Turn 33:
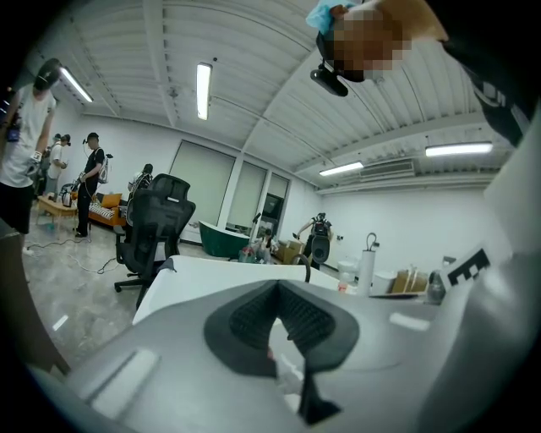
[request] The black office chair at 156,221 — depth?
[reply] 0.75m
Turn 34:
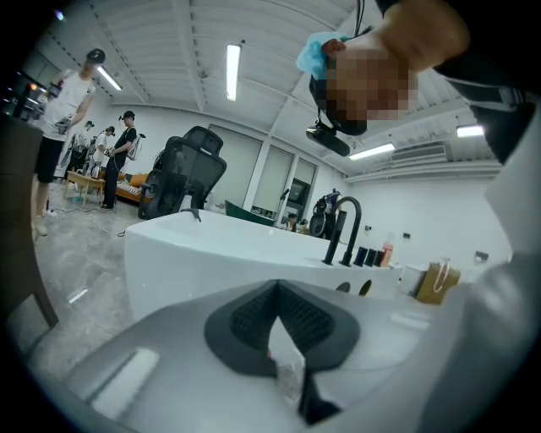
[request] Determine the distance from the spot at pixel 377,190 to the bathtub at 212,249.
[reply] 4.43m
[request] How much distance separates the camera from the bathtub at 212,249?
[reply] 0.26m
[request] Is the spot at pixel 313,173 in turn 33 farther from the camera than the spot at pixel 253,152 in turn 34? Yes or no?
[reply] Yes
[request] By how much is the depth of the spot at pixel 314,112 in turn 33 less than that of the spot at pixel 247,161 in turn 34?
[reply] 1.56m
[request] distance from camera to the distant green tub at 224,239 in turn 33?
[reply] 2.59m
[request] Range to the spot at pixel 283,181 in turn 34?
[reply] 3.66m
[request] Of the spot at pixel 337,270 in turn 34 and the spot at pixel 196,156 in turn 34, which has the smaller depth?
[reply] The spot at pixel 337,270 in turn 34
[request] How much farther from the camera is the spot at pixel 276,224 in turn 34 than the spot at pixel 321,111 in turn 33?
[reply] 1.93m
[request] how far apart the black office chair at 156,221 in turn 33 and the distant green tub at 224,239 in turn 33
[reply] 1.90m
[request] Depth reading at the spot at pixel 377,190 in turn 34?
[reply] 3.17m
